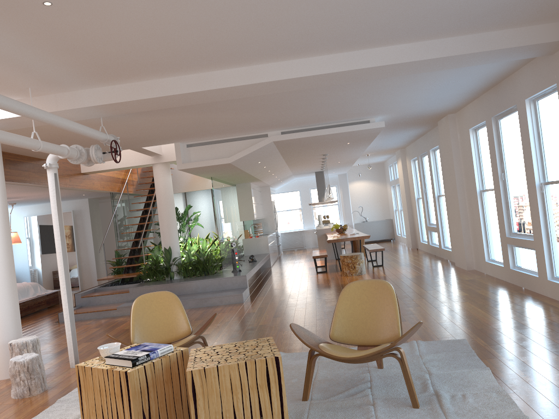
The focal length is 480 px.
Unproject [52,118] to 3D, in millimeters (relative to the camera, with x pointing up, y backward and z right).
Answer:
(797, -4246, -1994)

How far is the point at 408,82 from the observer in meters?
5.69

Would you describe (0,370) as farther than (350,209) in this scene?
No

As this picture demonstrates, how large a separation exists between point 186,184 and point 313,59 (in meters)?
9.28

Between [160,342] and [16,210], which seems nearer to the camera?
[160,342]

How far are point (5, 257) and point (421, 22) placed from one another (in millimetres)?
4647

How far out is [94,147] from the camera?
5346 mm

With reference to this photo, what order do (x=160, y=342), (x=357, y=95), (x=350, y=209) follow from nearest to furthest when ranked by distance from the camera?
(x=160, y=342) < (x=357, y=95) < (x=350, y=209)

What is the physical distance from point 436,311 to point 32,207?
1094 cm

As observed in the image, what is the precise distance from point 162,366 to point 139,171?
990cm

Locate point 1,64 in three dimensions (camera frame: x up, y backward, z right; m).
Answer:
(1.16, -3.87, -2.22)

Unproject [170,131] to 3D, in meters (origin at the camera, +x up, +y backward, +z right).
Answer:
(1.12, -6.91, -1.55)

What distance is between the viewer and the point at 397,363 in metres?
3.98

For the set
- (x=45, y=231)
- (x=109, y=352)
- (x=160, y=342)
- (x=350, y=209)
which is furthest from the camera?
(x=350, y=209)

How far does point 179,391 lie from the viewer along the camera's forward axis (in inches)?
124

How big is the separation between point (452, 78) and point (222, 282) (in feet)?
16.1

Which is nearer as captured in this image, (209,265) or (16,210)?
(209,265)

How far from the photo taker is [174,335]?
4.47 m

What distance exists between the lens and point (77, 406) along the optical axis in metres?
3.87

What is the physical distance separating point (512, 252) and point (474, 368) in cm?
359

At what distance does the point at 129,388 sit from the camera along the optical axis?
2886 millimetres

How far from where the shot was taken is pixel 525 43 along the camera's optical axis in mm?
4495

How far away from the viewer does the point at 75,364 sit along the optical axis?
5.15m
